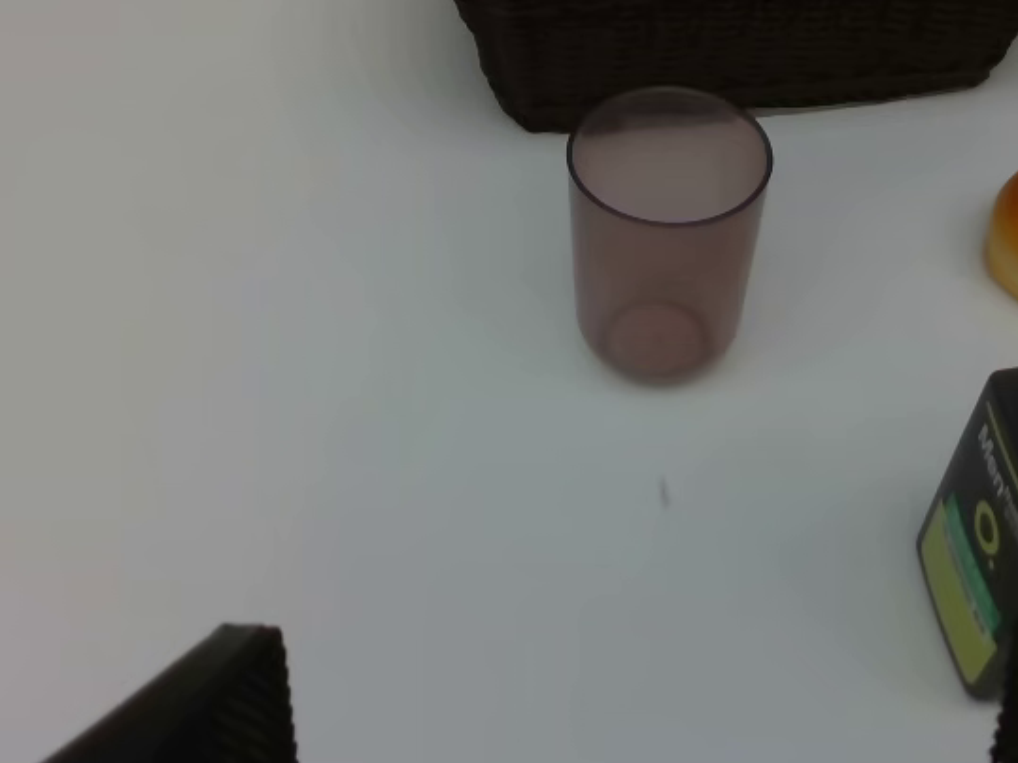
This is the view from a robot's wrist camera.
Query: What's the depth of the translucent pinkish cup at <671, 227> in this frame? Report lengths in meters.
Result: 0.353
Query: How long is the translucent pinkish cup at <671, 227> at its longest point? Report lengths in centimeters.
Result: 10.6
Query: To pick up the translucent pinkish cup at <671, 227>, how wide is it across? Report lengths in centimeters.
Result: 6.1
